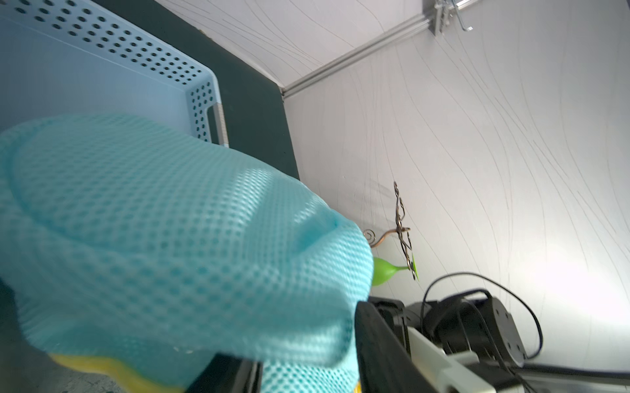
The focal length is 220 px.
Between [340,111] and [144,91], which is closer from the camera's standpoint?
[144,91]

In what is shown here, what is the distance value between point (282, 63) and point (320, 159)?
0.348 metres

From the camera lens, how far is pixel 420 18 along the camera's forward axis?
695mm

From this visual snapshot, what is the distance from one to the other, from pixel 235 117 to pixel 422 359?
601 millimetres

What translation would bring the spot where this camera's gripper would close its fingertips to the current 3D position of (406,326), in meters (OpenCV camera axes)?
(0.094, 0.077, 0.124)

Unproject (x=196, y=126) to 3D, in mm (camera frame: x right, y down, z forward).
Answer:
(-236, -122, 454)

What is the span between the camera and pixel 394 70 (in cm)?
75.3

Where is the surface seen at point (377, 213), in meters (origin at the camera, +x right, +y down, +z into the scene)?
(0.233, 0.079, 0.782)

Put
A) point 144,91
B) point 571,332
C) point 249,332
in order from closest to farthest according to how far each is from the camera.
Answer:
point 249,332, point 144,91, point 571,332

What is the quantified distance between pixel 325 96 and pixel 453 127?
453mm

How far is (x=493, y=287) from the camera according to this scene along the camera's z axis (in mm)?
635

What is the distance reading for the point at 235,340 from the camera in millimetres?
69

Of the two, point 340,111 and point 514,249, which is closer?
point 514,249

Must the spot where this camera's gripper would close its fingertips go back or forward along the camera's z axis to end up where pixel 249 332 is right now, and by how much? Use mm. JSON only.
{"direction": "back", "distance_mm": 25}

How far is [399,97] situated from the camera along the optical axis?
2.451 ft

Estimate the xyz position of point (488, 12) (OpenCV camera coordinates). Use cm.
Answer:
(51.3, -48.0, 63.8)

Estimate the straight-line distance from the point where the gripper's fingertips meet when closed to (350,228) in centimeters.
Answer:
4.2

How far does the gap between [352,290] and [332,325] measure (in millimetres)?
17

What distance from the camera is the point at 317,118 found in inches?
34.74

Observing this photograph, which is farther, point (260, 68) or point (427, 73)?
point (260, 68)

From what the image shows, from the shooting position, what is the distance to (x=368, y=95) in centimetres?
79.2

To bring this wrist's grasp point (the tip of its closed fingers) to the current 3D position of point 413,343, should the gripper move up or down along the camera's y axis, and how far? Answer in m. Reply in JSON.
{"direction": "down", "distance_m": 0.087}

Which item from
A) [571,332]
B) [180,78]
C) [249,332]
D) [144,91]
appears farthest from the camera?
[571,332]

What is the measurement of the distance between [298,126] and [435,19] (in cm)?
54.7

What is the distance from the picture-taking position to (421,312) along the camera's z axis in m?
0.257

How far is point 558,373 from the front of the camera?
564 mm

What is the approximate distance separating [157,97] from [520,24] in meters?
0.924
